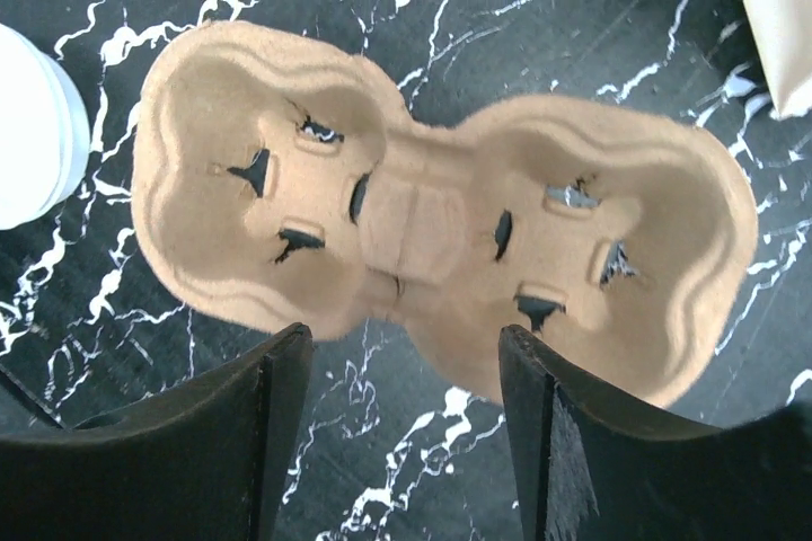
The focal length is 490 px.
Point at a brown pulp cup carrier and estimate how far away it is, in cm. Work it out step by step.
Position in the image: (400, 222)
Edge pixels: (135, 158), (734, 294)
Apparent span = sqrt((734 - 135)**2 + (294 - 158)**2) = 614 px
Real span ~ 21.1 cm
Distance from the camera = focal length * real span / apparent span = 490 * 21.1 / 614 = 16.8 cm
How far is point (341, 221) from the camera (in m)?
0.214
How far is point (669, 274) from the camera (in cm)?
16.5
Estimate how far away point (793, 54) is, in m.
0.156
